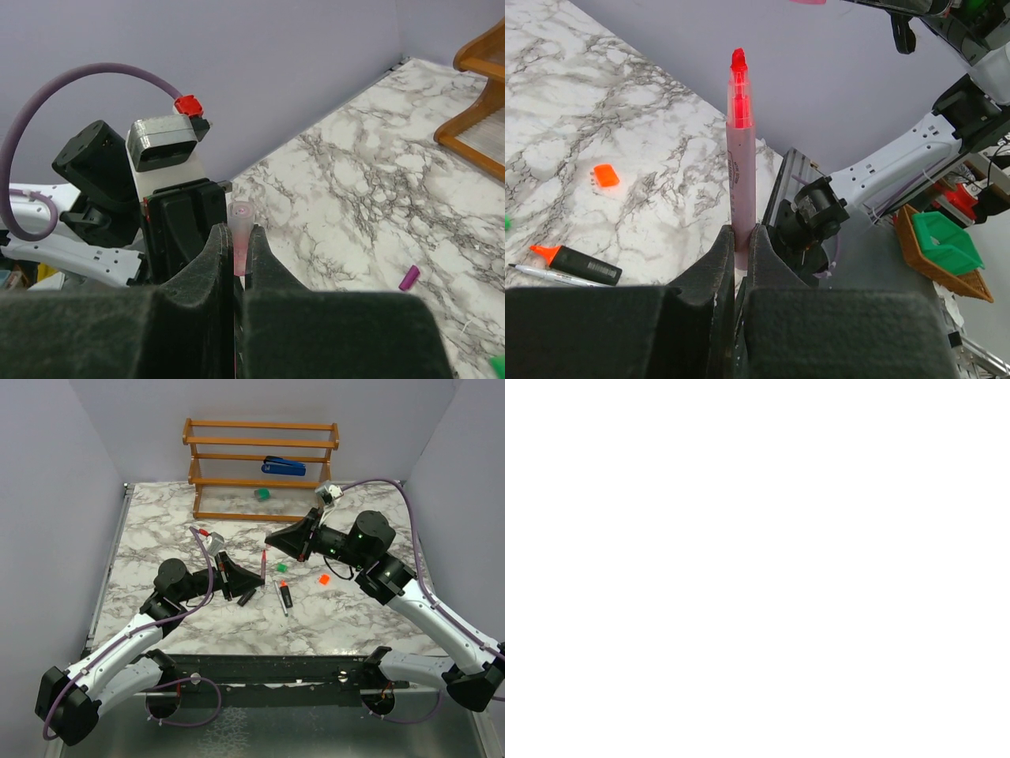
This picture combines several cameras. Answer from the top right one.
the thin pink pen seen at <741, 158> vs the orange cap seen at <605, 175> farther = the orange cap
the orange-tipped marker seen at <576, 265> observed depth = 35 centimetres
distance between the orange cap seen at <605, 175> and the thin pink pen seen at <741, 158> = 39 centimetres
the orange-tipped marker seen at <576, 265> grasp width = 3 centimetres
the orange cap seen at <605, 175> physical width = 3 centimetres
